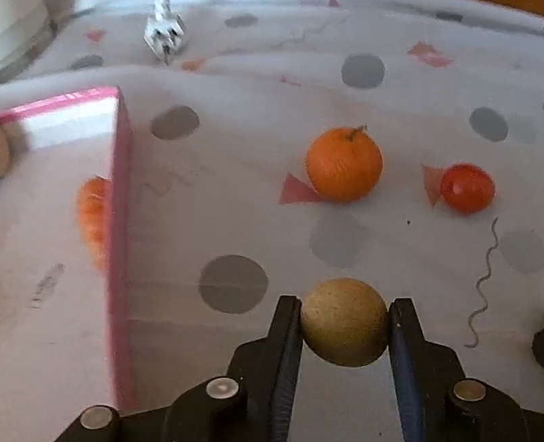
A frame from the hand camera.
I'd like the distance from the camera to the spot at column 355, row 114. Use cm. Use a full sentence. The range from the camera to the spot at column 355, row 114 is 25.6 centimetres.
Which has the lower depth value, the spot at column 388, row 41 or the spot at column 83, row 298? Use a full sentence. Of the spot at column 388, row 41 and the spot at column 83, row 298, the camera is closer to the spot at column 83, row 298.
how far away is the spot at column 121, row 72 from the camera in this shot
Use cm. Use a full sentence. The distance from the camera to the spot at column 121, row 72 is 25.8 centimetres.
